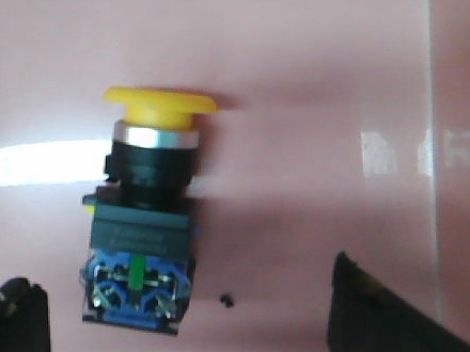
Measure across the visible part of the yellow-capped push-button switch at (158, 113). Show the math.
True span ~ 1.2 cm
Opposite edges: (157, 128), (161, 89)
Apparent span = sqrt((161 - 157)**2 + (128 - 89)**2) = 39 px
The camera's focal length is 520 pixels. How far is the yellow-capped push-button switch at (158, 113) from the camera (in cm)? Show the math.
Distance from the camera = focal length * true span / apparent span = 520 * 1.2 / 39 = 16.0 cm
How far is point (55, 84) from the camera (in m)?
0.203
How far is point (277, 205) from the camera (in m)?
0.199
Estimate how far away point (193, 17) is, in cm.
19.8
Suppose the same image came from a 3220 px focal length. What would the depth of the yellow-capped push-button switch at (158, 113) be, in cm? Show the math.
Distance from the camera = focal length * true span / apparent span = 3220 * 1.2 / 39 = 99.1 cm
